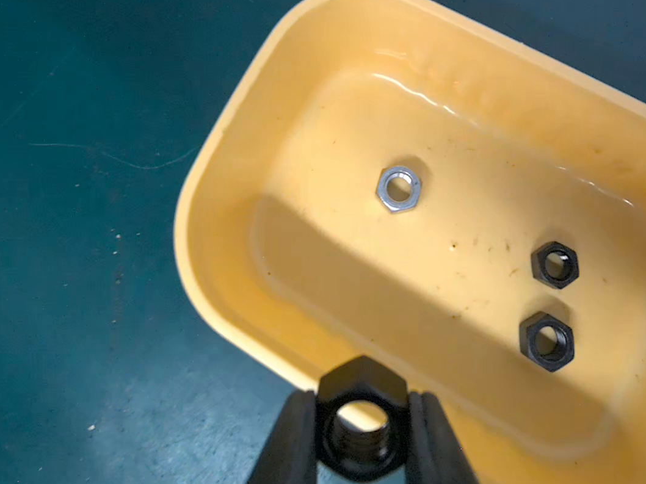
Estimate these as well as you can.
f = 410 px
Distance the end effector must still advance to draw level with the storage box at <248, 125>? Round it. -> 0.13 m
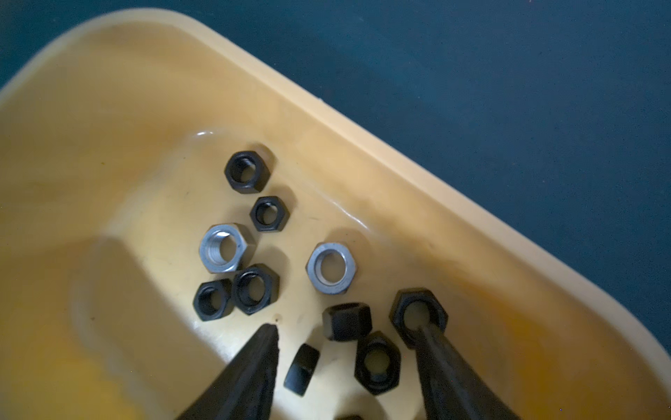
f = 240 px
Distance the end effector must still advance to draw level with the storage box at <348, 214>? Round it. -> 0.06 m
